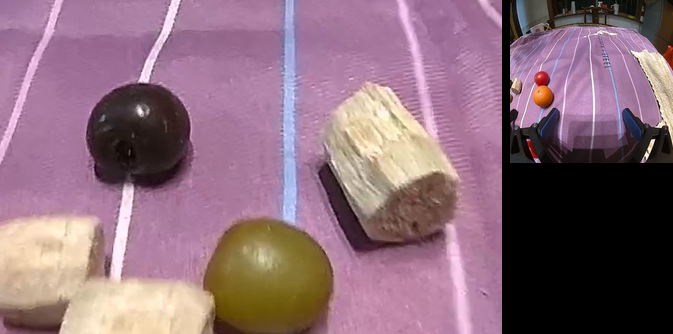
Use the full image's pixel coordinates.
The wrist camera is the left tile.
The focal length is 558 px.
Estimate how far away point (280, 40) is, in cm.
18.1
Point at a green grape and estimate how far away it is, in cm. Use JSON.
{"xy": [269, 279], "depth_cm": 11.0}
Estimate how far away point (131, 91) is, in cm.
13.8
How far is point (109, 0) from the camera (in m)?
0.19
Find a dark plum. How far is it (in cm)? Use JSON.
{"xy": [138, 129], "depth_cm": 13.4}
